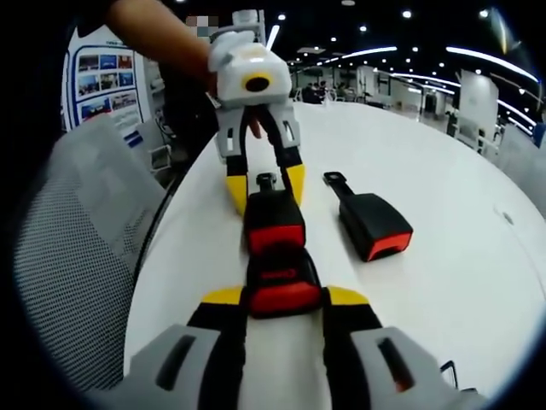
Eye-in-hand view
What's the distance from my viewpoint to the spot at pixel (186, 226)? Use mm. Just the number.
194
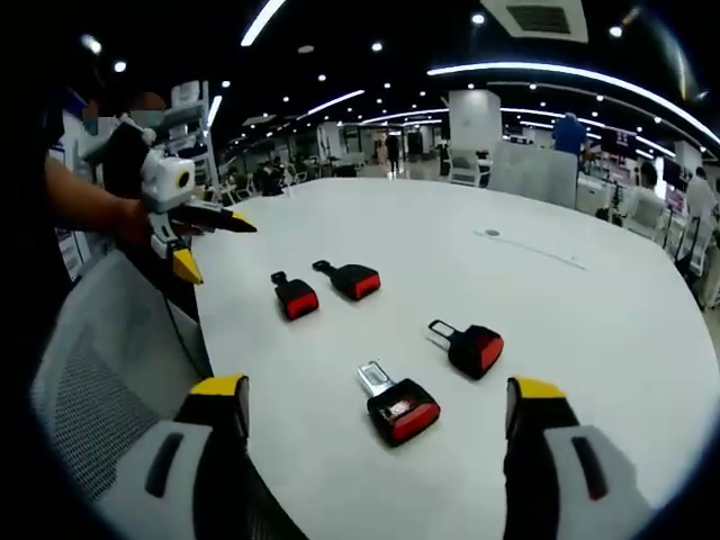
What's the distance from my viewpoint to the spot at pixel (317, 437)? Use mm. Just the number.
170
